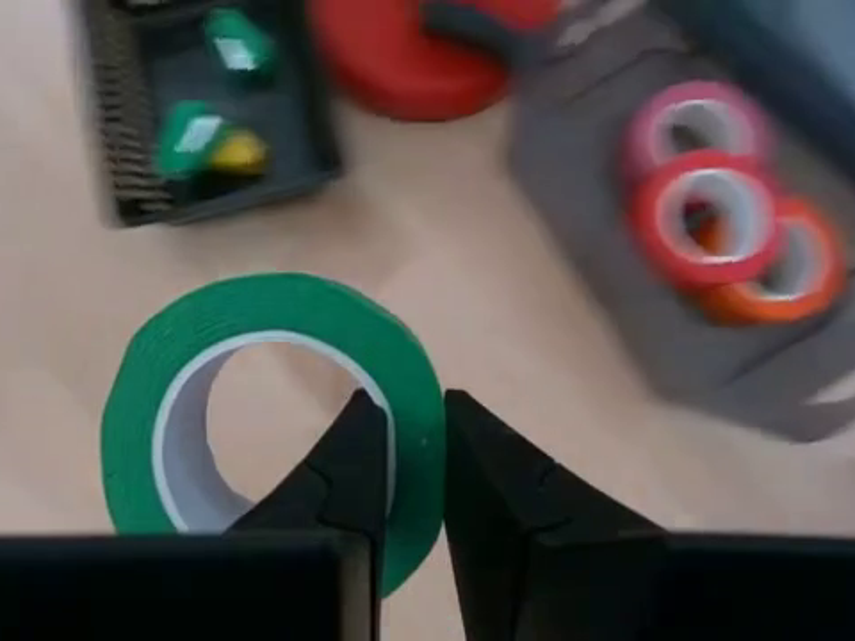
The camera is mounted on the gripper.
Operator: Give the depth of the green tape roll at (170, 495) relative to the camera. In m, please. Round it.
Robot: 0.10m
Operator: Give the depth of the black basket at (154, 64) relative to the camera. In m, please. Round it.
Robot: 0.33m
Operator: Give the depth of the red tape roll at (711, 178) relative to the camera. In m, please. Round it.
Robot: 0.26m
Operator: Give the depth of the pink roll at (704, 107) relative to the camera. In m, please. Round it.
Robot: 0.29m
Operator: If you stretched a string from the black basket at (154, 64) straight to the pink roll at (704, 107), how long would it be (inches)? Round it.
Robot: 12in
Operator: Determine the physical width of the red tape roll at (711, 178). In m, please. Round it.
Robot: 0.06m
